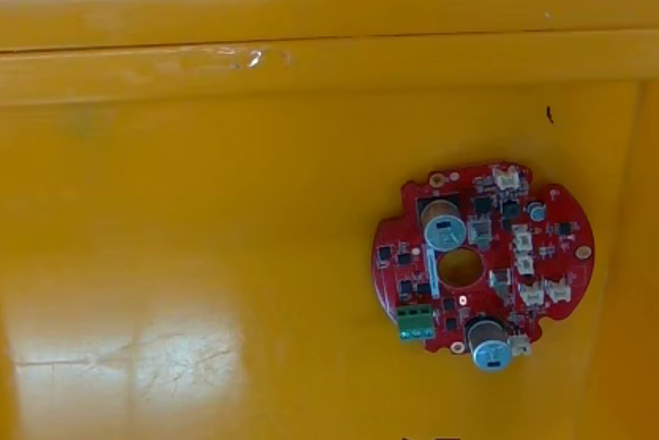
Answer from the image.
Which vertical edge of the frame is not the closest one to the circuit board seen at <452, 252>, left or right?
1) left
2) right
1
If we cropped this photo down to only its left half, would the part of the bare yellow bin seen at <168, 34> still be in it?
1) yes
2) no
1
